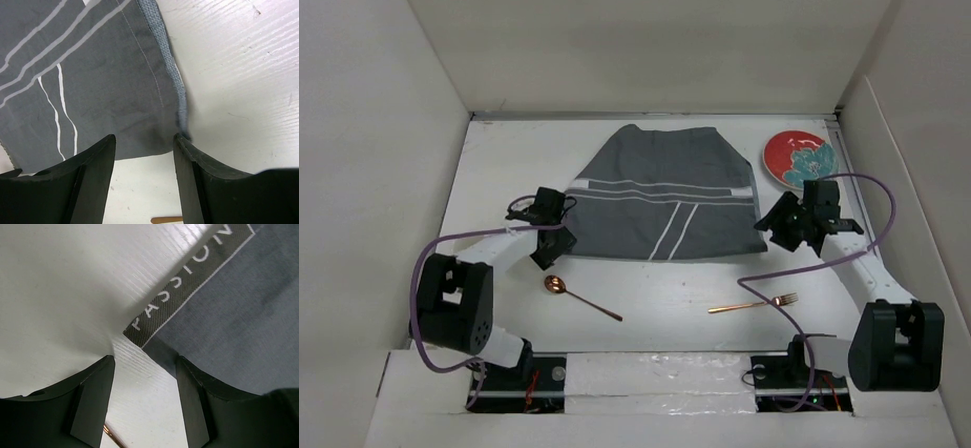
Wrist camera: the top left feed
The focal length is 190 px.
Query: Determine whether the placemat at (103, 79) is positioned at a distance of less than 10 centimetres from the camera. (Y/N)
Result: N
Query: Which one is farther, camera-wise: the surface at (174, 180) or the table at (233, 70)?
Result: The surface at (174, 180)
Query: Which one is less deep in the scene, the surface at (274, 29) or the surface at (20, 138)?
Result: The surface at (274, 29)
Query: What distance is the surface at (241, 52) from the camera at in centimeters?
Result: ~16.3 centimetres
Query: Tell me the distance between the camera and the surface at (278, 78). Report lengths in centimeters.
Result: ~15.7 centimetres
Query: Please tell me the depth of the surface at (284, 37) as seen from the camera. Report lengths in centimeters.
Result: ~14.6 centimetres
